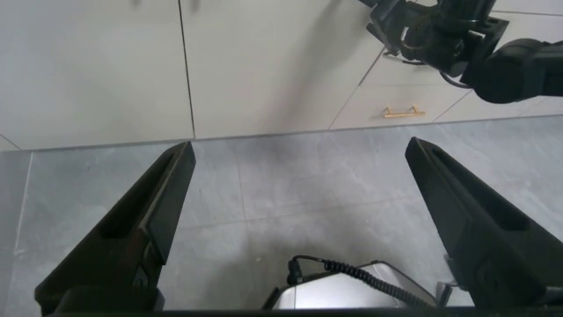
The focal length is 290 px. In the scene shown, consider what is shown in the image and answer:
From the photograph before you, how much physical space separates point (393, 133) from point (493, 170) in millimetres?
460

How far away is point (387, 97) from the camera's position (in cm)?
78.2

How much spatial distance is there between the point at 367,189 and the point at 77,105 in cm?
82.3

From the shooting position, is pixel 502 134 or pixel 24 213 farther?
pixel 502 134

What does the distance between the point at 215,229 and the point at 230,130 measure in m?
0.28

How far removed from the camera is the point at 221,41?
19.41 inches

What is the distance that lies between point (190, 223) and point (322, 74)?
0.52 metres

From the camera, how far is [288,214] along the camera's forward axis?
86.0 centimetres

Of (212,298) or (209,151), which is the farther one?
(209,151)

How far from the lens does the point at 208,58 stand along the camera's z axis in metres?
0.52

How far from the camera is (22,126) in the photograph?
0.58m

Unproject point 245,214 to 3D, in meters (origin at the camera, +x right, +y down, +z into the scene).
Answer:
(-0.097, 0.149, 0.835)

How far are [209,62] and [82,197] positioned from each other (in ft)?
1.74

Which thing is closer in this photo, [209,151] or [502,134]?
[209,151]

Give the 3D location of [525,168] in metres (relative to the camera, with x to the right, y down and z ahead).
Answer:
(1.045, 0.021, 1.188)

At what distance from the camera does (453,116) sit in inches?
39.90

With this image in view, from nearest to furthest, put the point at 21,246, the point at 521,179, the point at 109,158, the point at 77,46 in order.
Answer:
1. the point at 77,46
2. the point at 21,246
3. the point at 109,158
4. the point at 521,179

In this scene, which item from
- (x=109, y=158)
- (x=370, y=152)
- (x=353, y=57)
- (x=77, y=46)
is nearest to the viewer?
(x=77, y=46)

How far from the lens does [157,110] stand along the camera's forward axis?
63.1 centimetres

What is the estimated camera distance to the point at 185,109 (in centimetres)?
64.8

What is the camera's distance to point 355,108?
2.630 feet

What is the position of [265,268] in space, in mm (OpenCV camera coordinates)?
(-38, 287, 783)

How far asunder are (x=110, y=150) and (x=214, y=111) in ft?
1.23
